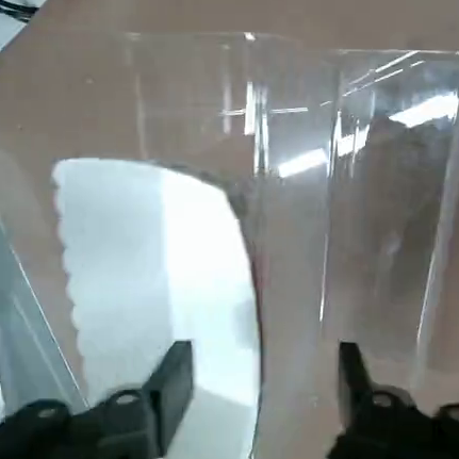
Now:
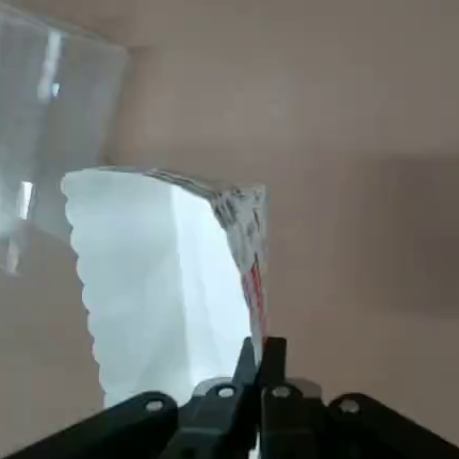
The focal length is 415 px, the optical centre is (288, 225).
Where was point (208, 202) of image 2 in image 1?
moved
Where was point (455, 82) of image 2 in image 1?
out of view
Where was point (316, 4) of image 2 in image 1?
out of view
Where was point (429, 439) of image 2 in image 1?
on the gripper
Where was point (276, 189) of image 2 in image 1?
out of view
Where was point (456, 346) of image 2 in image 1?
out of view
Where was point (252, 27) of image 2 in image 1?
out of view
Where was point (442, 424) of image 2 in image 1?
out of view
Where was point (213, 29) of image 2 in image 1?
out of view
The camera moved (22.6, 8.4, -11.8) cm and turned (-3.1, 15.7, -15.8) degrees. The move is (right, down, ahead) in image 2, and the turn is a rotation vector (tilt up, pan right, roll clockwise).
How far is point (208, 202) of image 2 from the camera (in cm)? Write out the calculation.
Same point in image 1: it moved, so can't triangulate
Depth by eye ≈ 12.6 cm
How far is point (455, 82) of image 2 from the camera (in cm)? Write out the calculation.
Same point in image 1: out of view, so can't triangulate
Depth by eye ≈ 32.2 cm
